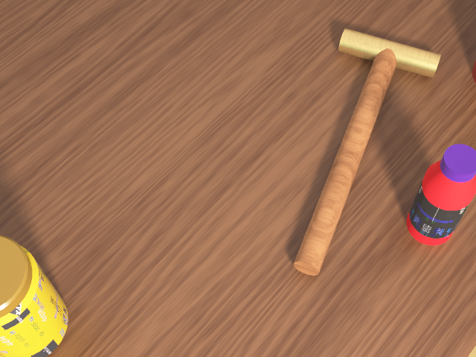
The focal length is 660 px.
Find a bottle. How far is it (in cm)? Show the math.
Location: (443, 195)
Opposite edges: (422, 181), (467, 206)
Size in the image = sqrt((467 - 422)^2 + (206 - 181)^2) = 51 px
Physical size: about 4.4 cm
Depth = focal length * physical size / size in the image = 660 * 4.4 / 51 = 56.9 cm
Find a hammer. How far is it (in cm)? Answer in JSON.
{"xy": [357, 135], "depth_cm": 67.4}
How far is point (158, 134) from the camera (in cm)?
71.1
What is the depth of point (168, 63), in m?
0.76
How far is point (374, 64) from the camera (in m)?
0.73
